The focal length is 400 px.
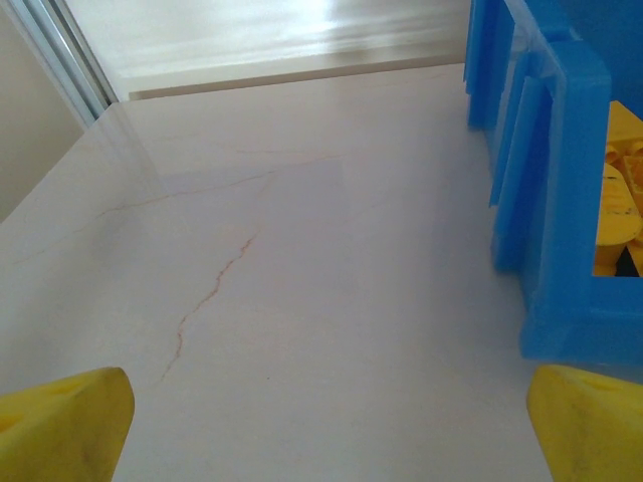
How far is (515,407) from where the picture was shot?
155mm

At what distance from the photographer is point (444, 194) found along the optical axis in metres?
0.25

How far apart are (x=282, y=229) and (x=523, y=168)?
14.3cm

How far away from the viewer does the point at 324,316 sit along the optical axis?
0.20 m

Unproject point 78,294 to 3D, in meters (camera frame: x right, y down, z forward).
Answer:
(-0.147, 0.033, 0.236)

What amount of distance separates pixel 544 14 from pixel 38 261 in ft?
1.03

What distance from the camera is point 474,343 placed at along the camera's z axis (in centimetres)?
17.7

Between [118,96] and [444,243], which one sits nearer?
[444,243]

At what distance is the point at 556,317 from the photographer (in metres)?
0.12

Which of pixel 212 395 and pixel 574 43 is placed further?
pixel 212 395

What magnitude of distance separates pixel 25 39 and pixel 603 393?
20.39 inches

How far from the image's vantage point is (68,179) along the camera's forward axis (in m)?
0.34

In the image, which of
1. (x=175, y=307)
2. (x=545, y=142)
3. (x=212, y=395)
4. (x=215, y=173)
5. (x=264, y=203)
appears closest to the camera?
(x=545, y=142)

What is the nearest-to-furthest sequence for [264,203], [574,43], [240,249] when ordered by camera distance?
[574,43]
[240,249]
[264,203]

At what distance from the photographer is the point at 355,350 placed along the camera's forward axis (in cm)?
18.3

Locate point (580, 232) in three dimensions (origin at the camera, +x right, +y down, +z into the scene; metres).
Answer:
(0.075, -0.002, 0.114)

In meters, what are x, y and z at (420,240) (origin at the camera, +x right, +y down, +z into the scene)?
(0.056, 0.000, 0.225)

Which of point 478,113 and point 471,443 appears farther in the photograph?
point 478,113

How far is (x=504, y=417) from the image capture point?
153 mm

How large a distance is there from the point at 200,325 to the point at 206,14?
34.4 cm

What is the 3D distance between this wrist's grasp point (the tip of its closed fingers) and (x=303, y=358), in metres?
0.09

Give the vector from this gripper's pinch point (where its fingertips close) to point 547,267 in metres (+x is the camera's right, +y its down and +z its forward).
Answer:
(0.068, -0.026, 0.027)

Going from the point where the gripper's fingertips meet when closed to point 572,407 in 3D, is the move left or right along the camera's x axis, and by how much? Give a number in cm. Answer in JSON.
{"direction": "right", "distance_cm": 4.8}

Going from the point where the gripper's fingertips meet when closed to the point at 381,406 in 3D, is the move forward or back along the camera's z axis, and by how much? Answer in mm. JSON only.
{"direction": "forward", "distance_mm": 70}

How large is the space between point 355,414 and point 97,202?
0.26 meters

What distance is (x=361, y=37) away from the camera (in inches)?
16.11

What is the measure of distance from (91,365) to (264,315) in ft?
0.30
